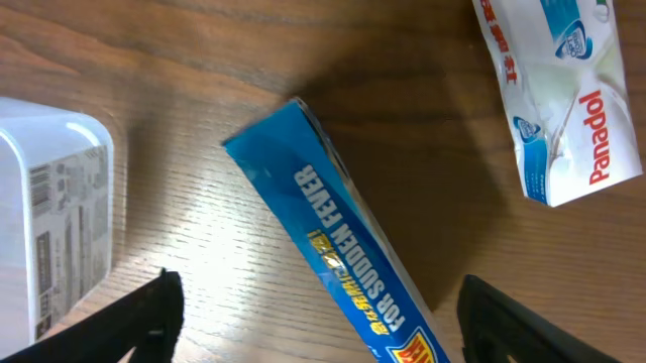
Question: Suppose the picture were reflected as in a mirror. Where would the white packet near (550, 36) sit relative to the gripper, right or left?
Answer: left

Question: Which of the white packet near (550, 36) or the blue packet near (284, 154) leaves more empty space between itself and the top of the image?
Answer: the blue packet

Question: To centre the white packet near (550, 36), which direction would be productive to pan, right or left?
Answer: right

